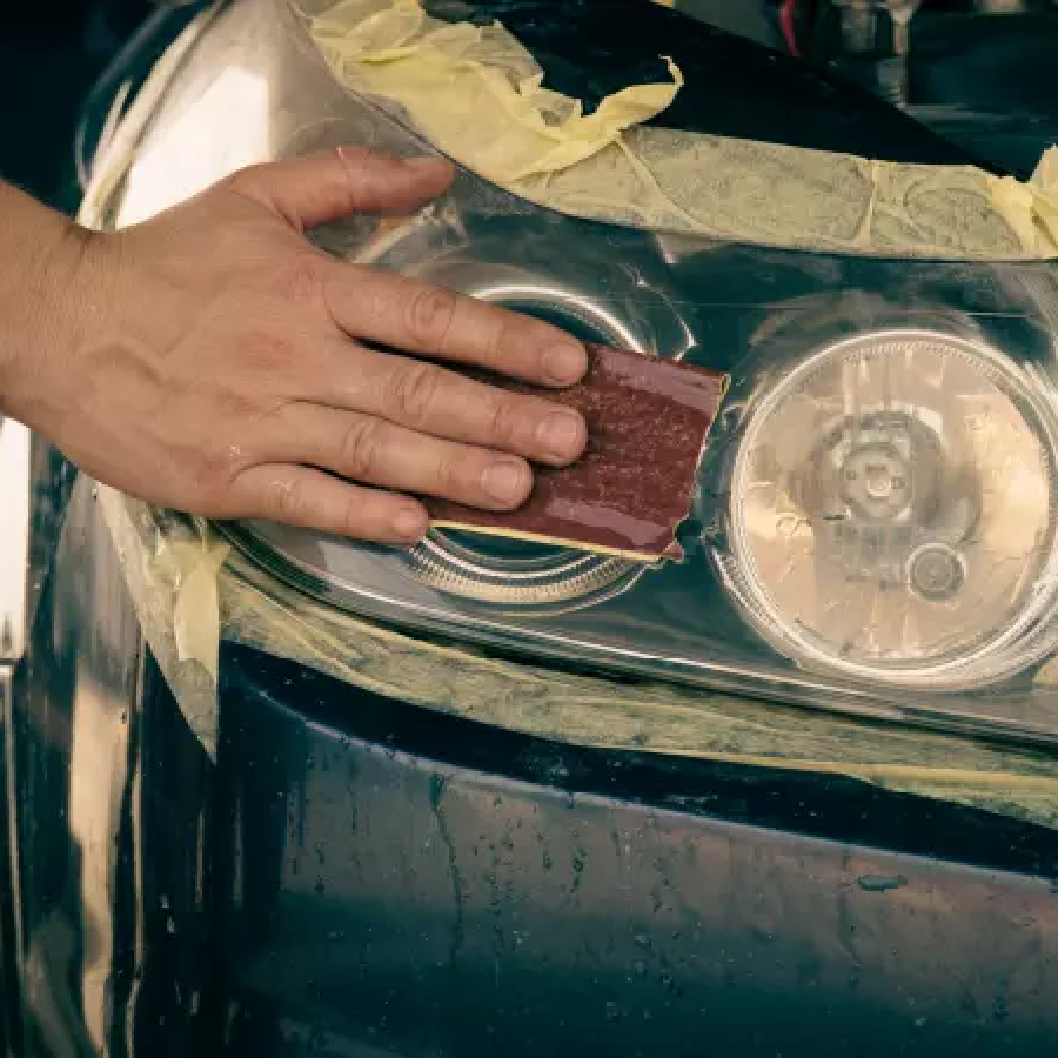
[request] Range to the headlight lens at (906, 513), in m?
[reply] roughly 0.798 metres
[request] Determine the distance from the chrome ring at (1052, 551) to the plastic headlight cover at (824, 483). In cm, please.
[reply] roughly 7.4 centimetres
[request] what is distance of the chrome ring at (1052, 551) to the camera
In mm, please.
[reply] roughly 793 millimetres
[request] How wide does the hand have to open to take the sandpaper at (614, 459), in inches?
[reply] roughly 3.2 inches
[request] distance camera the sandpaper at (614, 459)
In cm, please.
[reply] roughly 81.7 centimetres
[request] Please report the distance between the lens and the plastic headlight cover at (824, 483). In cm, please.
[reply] roughly 80.5 centimetres
